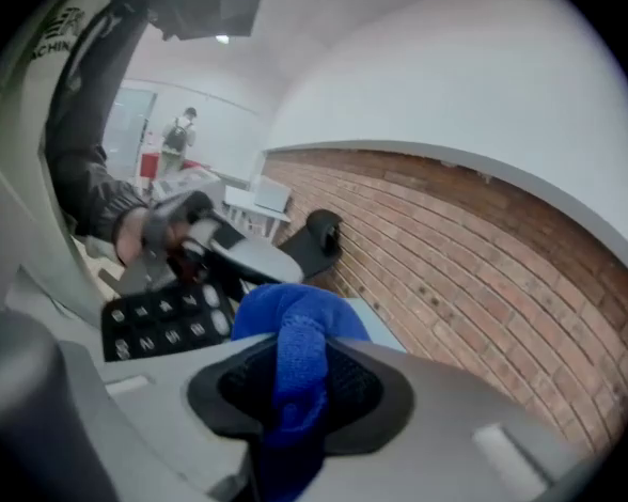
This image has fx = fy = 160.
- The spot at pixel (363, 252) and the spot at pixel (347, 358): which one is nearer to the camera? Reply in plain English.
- The spot at pixel (347, 358) is nearer the lens.
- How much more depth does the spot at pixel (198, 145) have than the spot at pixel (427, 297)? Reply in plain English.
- Just about 1.890 m.
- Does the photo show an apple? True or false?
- false
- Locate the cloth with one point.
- (295, 313)
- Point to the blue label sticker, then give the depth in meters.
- There isn't a blue label sticker in this view.
